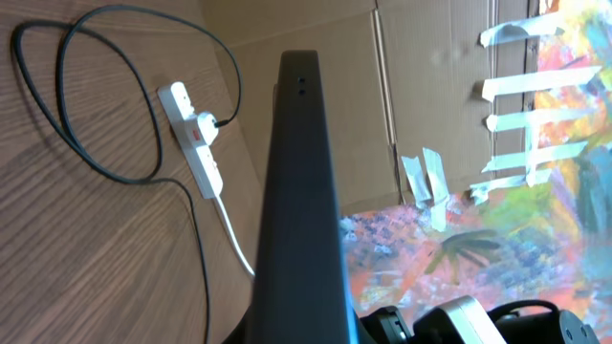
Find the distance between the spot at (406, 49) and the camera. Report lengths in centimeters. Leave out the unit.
86.2
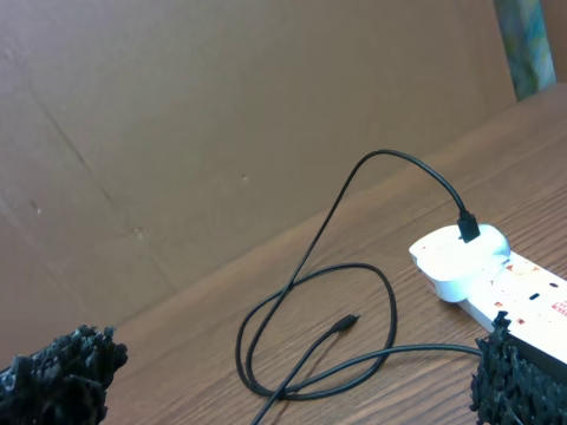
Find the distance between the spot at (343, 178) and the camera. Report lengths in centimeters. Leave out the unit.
63.3
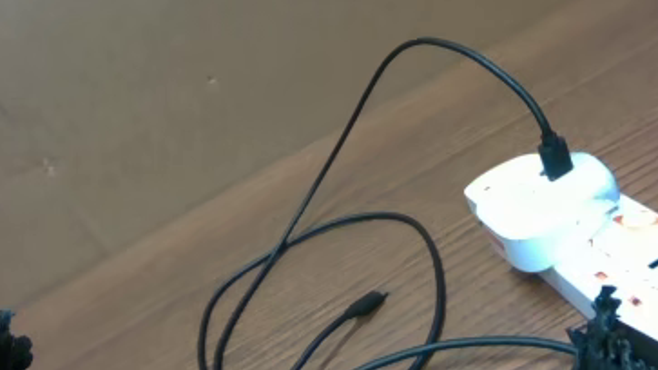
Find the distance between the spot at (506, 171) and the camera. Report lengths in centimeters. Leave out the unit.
39.5
